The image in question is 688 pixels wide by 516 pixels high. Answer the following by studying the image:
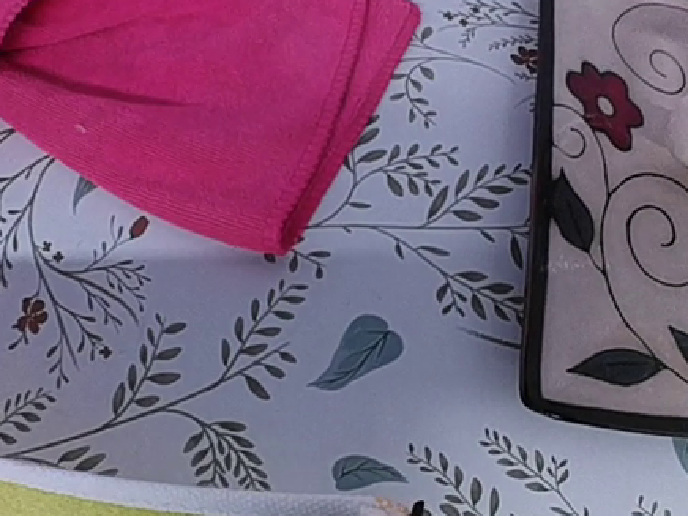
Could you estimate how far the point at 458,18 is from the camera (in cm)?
21.6

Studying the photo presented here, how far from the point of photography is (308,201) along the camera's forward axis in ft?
0.602

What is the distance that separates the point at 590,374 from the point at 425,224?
3.01 inches

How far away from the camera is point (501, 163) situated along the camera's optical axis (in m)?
0.196

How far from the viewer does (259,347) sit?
17.1 centimetres

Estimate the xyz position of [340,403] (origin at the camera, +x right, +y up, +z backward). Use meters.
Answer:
(-0.002, -0.046, -0.167)

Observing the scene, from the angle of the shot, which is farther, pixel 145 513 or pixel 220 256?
pixel 220 256

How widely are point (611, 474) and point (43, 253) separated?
0.218 meters

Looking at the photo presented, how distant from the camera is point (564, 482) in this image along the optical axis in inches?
6.38

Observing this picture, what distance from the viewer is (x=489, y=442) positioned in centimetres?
16.5

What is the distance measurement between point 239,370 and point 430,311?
66 millimetres

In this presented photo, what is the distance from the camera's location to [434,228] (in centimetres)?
18.6

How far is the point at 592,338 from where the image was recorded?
16.3 centimetres

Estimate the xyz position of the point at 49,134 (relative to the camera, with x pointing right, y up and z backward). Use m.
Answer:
(-0.111, 0.046, -0.179)

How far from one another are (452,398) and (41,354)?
0.463 ft

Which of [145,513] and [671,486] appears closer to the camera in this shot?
[145,513]

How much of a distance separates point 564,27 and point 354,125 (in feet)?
0.325

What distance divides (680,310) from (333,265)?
12.9cm

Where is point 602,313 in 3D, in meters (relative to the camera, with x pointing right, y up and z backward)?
(0.087, -0.019, -0.168)

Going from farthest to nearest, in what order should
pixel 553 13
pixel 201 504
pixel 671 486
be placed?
1. pixel 553 13
2. pixel 671 486
3. pixel 201 504

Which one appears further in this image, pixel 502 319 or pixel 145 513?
pixel 502 319

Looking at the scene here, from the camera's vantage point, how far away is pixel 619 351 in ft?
0.534

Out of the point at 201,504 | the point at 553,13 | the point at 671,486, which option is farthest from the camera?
the point at 553,13
